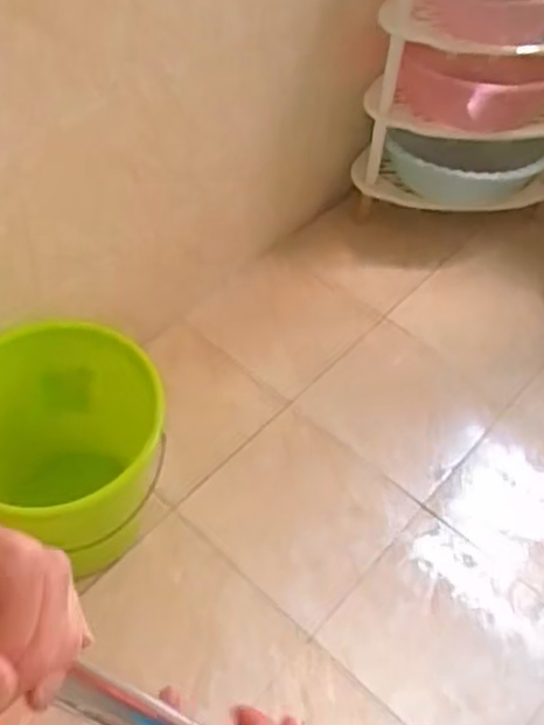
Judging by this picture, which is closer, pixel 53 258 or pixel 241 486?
pixel 53 258

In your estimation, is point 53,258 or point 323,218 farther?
point 323,218

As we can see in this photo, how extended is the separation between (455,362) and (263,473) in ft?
1.489

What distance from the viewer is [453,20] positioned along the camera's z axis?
1.499 meters

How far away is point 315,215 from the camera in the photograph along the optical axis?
6.029 ft

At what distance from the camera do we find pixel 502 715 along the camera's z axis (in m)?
1.226

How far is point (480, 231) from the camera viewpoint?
5.892ft

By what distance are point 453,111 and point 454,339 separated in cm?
46.0

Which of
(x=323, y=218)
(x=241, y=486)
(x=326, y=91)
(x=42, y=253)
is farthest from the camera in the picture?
(x=323, y=218)

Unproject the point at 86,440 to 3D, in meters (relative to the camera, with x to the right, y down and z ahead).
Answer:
(-0.323, 0.134, 1.402)

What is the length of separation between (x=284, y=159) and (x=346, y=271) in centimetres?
28.9

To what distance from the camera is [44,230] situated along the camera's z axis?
1.190 metres

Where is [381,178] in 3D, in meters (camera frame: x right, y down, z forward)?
(0.244, -0.412, 1.760)

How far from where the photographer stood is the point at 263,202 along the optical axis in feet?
5.379

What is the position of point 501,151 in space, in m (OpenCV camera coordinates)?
(0.476, -0.439, 1.638)

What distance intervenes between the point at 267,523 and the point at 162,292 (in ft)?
1.467

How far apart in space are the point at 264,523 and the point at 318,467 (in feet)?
0.492

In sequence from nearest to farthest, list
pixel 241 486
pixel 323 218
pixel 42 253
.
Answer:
pixel 42 253 < pixel 241 486 < pixel 323 218

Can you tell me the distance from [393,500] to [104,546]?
1.728ft

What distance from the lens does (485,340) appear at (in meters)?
1.605

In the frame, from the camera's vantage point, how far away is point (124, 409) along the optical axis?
136.4 cm

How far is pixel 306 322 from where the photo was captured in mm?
1689

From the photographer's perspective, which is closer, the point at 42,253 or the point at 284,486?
the point at 42,253
